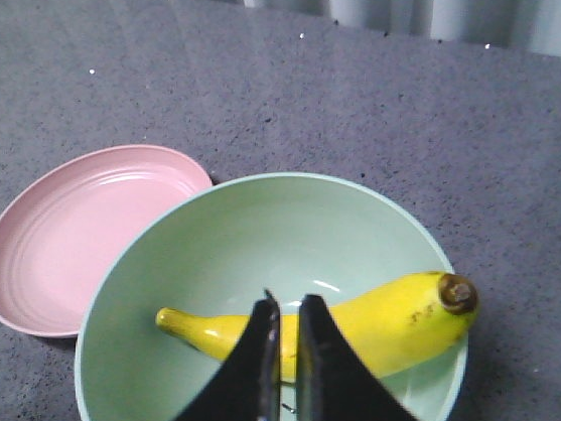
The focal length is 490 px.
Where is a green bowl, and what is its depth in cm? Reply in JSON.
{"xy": [154, 271], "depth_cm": 31.6}
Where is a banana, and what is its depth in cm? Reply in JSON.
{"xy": [356, 321], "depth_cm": 25.3}
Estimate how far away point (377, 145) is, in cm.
46.8
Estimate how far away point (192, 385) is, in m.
0.305
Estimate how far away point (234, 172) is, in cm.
47.1
